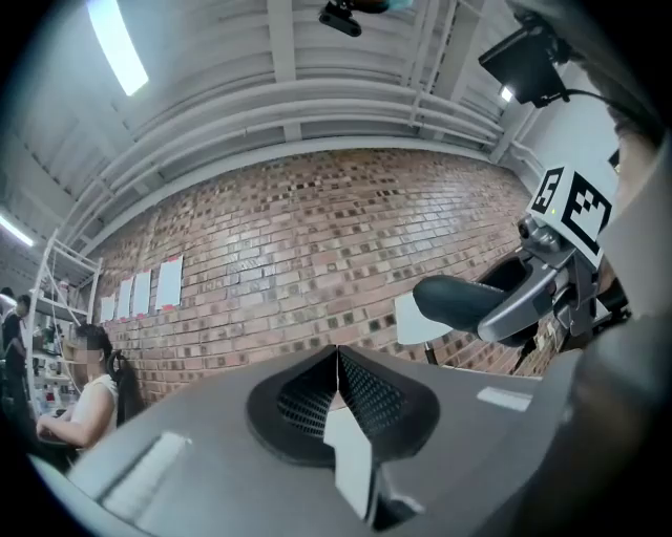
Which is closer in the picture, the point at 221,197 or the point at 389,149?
the point at 221,197

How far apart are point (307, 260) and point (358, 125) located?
1.637 m

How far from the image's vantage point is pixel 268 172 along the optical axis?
1006 millimetres

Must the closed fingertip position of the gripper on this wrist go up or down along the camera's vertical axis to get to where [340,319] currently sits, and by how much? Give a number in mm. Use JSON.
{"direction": "down", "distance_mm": 168}

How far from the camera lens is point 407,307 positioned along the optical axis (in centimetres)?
53.6

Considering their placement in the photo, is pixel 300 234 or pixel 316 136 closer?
pixel 300 234

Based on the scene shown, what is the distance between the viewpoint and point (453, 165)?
3.953 ft

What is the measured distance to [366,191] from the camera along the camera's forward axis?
3.087 feet

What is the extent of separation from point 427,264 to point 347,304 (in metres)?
0.473

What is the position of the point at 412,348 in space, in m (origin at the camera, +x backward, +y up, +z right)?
(-0.597, -0.355, 0.333)

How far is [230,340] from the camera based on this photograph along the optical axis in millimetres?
583

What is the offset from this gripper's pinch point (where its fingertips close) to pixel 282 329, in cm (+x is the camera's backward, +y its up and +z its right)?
(-50.6, -21.1, -22.3)

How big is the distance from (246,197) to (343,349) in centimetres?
111.0

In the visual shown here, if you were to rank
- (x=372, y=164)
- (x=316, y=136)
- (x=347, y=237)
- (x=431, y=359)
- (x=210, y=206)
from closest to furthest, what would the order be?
(x=431, y=359), (x=347, y=237), (x=210, y=206), (x=372, y=164), (x=316, y=136)

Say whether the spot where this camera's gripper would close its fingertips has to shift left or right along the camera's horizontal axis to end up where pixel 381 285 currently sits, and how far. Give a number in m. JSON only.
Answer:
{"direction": "right", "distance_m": 0.207}

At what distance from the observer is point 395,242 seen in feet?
2.616

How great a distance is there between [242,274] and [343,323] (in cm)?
53.0

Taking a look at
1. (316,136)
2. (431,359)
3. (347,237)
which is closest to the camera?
(431,359)

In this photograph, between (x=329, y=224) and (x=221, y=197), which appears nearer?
(x=329, y=224)

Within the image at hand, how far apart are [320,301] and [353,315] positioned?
150mm

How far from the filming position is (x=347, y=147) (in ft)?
3.809

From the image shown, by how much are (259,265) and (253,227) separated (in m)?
0.249

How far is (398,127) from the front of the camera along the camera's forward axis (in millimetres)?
1403

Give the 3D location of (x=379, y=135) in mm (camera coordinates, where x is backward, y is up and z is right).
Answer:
(-1364, 1393, 477)

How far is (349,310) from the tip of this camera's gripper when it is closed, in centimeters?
56.6

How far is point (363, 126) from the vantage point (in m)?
1.355

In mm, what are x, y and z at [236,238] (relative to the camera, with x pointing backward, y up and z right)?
(-779, 154, -535)
